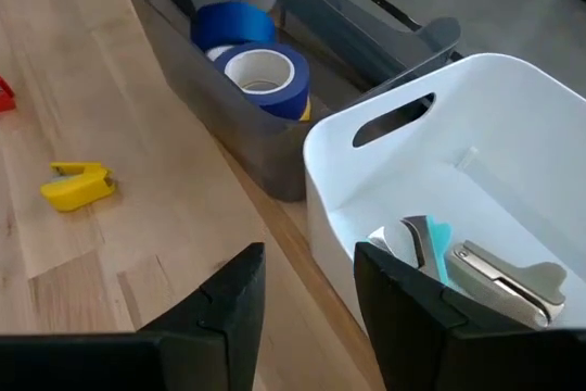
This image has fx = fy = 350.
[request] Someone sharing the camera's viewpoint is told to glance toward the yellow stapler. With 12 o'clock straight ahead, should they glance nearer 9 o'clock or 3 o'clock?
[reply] 9 o'clock.
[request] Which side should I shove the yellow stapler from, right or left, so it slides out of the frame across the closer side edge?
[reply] Right.
